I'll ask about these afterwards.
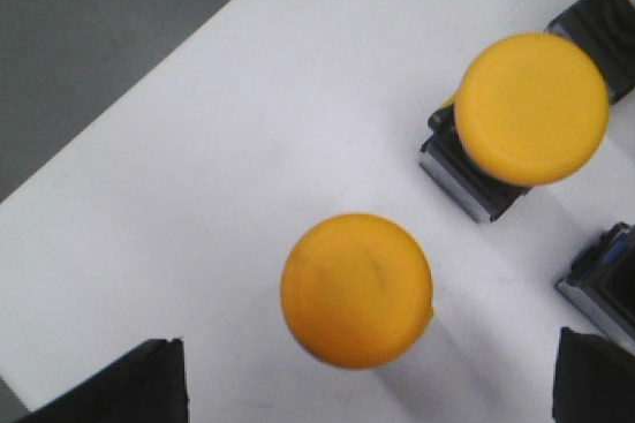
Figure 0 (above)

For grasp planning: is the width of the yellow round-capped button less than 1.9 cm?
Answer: no
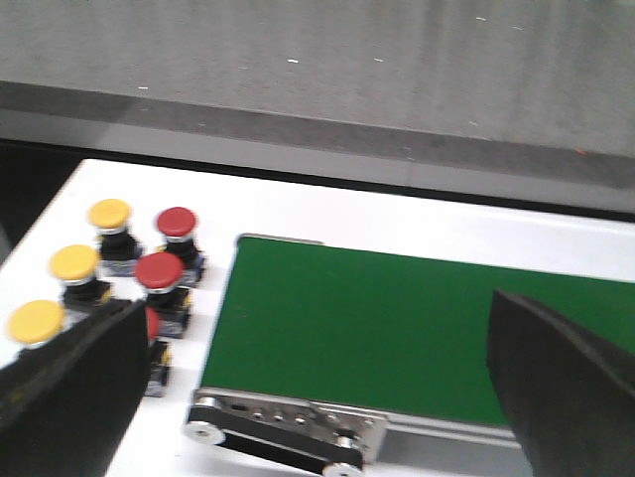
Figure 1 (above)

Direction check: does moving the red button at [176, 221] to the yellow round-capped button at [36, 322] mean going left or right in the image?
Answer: left
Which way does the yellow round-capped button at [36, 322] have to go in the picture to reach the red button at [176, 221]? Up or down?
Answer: up
